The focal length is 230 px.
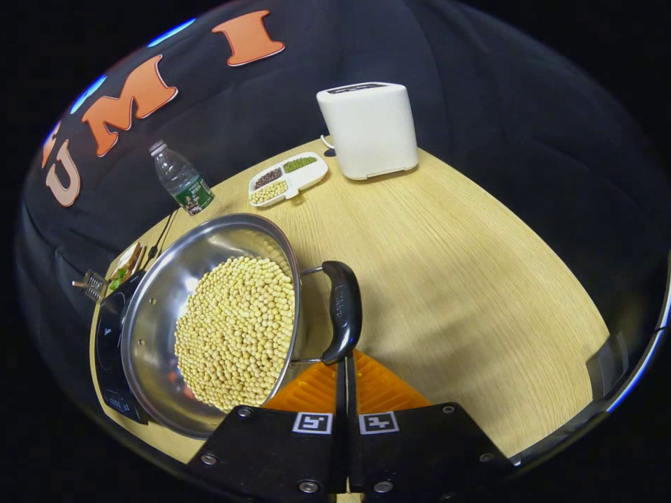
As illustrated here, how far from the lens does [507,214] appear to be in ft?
0.674

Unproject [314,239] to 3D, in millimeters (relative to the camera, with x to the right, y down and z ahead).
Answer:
(-25, -16, 272)

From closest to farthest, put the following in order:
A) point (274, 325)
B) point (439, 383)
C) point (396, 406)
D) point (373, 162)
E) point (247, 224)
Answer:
point (396, 406) → point (439, 383) → point (274, 325) → point (247, 224) → point (373, 162)

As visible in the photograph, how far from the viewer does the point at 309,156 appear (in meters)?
0.425

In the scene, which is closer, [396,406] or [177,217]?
[396,406]

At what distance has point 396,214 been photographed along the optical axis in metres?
0.259

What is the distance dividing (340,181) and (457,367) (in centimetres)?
32.5

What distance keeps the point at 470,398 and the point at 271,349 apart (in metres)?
0.174

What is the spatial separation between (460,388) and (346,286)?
0.420 ft

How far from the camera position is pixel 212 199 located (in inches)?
13.42

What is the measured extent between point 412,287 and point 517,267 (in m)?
0.112

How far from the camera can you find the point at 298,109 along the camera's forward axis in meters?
0.526

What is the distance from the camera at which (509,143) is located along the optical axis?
417 mm

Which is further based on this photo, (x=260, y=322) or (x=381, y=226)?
(x=381, y=226)

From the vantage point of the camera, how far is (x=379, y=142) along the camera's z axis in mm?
264

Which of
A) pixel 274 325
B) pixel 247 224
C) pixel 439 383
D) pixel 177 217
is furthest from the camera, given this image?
pixel 177 217

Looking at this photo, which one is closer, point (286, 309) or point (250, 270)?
point (286, 309)

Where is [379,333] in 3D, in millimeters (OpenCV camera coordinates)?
(37, 77, 172)

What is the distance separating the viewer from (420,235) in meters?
0.228

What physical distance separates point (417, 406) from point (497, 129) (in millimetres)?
729

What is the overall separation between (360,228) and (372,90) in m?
0.203

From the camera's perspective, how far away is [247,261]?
0.257 meters

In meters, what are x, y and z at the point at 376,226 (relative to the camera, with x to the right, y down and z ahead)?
(0.047, -0.034, 0.256)
